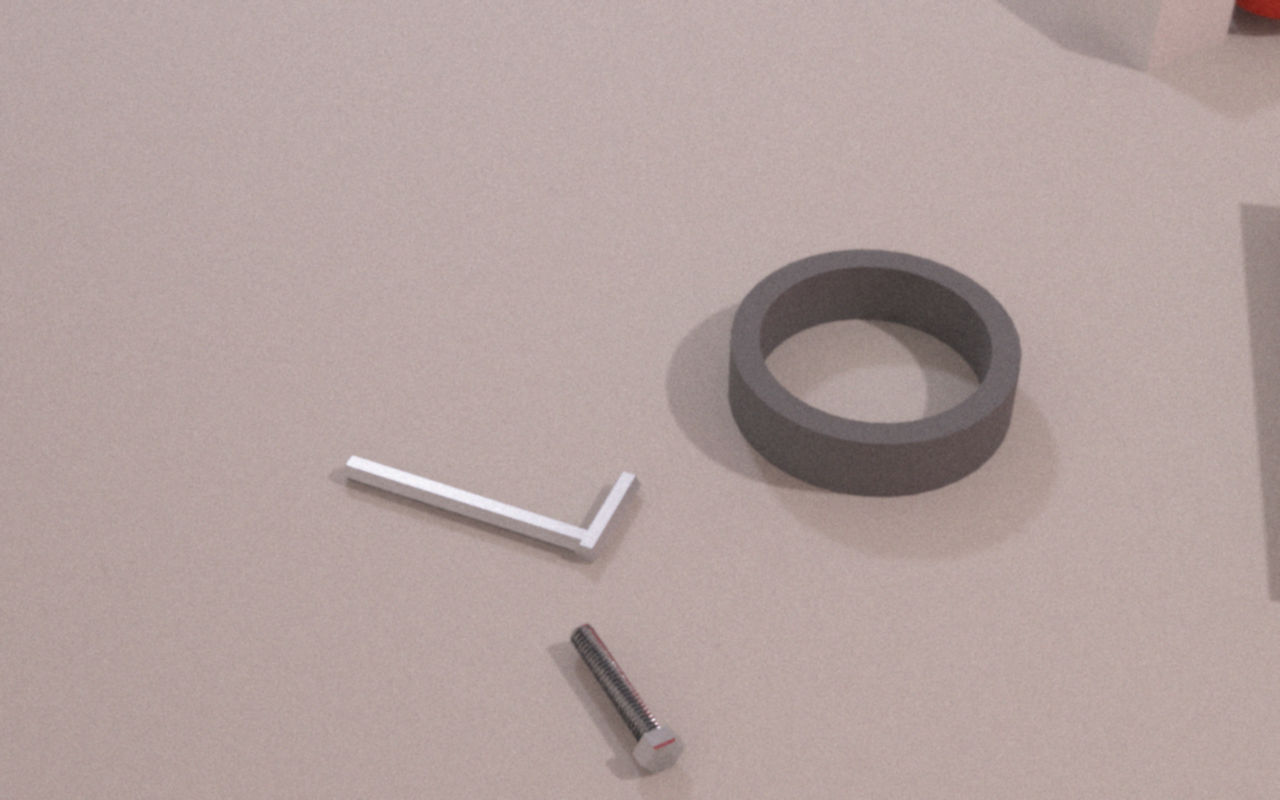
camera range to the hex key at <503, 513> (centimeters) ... 64
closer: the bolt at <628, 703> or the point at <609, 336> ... bolt at <628, 703>
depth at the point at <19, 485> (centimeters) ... 65
